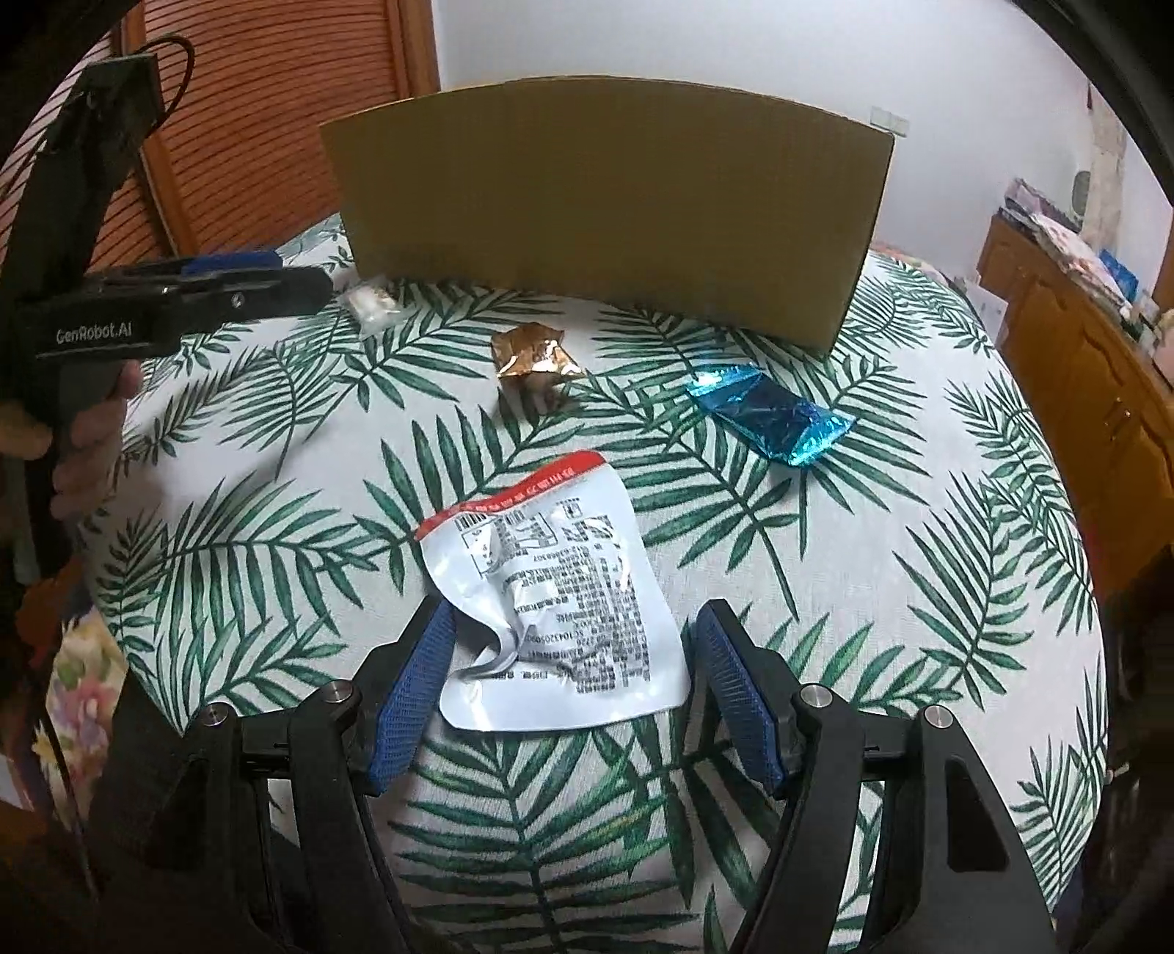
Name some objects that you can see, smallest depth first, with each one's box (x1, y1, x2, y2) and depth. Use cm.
white plastic pouch: [417, 451, 688, 732], 11.3 cm
blue foil wrapper: [686, 365, 855, 467], 15.4 cm
cardboard box: [322, 76, 893, 351], 16.2 cm
gold foil wrapper: [491, 322, 586, 390], 17.3 cm
clear plastic wrapper: [339, 277, 406, 339], 22.3 cm

